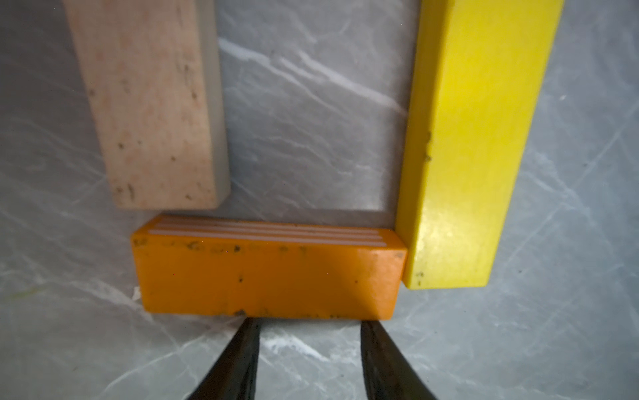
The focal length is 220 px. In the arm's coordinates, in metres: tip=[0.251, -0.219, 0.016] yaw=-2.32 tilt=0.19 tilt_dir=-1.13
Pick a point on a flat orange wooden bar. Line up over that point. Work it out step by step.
Flat orange wooden bar: at (269, 277)
Where the gripper would land: (312, 320)
Offset right in the image ≈ -0.015 m
Offset up in the image ≈ 0.031 m
Image right, in the arm's axes = (cos(yaw), sin(yaw)) = (cos(-2.32), sin(-2.32)) = (-0.681, -0.732)
Image up, in the arm's axes = (-sin(yaw), cos(yaw)) = (0.732, -0.681)
Move = offset right * image right + offset up * image up = -0.015 * (-0.681, -0.732) + 0.031 * (0.732, -0.681) = (0.033, -0.010) m
New position = tip + move = (0.251, -0.219) + (0.033, -0.010) = (0.284, -0.229) m
Length of the move = sqrt(0.033^2 + (-0.010)^2) = 0.034 m
Lined up to begin with (within 0.02 m)? 0.034 >= 0.02, so no
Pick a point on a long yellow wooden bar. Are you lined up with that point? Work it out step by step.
Long yellow wooden bar: at (463, 156)
Where the gripper would land: (312, 320)
Offset right in the image ≈ 0.044 m
Offset up in the image ≈ 0.067 m
Image right, in the arm's axes = (cos(yaw), sin(yaw)) = (cos(-2.32), sin(-2.32)) = (-0.681, -0.732)
Image up, in the arm's axes = (-sin(yaw), cos(yaw)) = (0.732, -0.681)
Move = offset right * image right + offset up * image up = 0.044 * (-0.681, -0.732) + 0.067 * (0.732, -0.681) = (0.019, -0.078) m
New position = tip + move = (0.251, -0.219) + (0.019, -0.078) = (0.270, -0.297) m
Length of the move = sqrt(0.019^2 + (-0.078)^2) = 0.080 m
Lined up (within 0.02 m)? 0.080 >= 0.02, so no
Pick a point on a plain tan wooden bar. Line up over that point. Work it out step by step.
Plain tan wooden bar: at (152, 104)
Where the gripper would land: (312, 320)
Offset right in the image ≈ -0.040 m
Offset up in the image ≈ 0.080 m
Image right, in the arm's axes = (cos(yaw), sin(yaw)) = (cos(-2.32), sin(-2.32)) = (-0.681, -0.732)
Image up, in the arm's axes = (-sin(yaw), cos(yaw)) = (0.732, -0.681)
Move = offset right * image right + offset up * image up = -0.040 * (-0.681, -0.732) + 0.080 * (0.732, -0.681) = (0.086, -0.025) m
New position = tip + move = (0.251, -0.219) + (0.086, -0.025) = (0.337, -0.244) m
Length of the move = sqrt(0.086^2 + (-0.025)^2) = 0.090 m
Lined up to begin with (within 0.02 m)? 0.090 >= 0.02, so no
